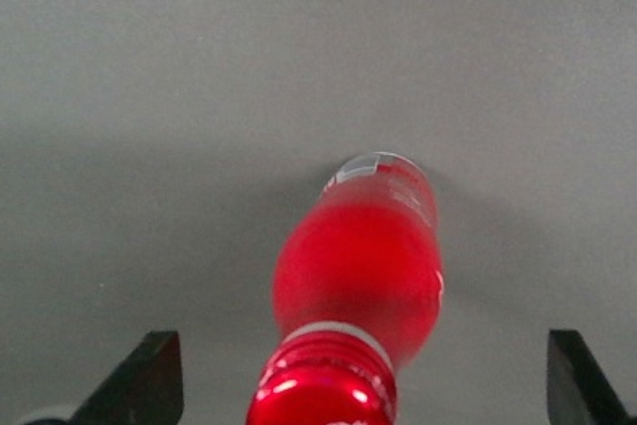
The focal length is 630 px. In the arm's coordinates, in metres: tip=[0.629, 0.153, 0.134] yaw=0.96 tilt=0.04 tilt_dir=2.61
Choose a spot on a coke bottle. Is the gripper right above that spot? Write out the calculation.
Coke bottle: at (353, 306)
Where the gripper would land: (357, 342)
Error right in the image ~ 0.000 m
Error up in the image ~ 0.009 m
Image right, in the arm's axes = (cos(yaw), sin(yaw)) = (cos(0.96), sin(0.96)) = (0.574, 0.819)
Image up, in the arm's axes = (-sin(yaw), cos(yaw)) = (-0.819, 0.574)
Move = error right * image right + error up * image up = 0.000 * (0.574, 0.819) + 0.009 * (-0.819, 0.574) = (-0.007, 0.005) m
Goal = tip + move = (0.629, 0.153) + (-0.007, 0.005) = (0.622, 0.158) m
Distance to move = sqrt((-0.007)**2 + 0.005**2) = 0.009 m
Lined up (within 0.02 m)? 0.009 < 0.02, so yes
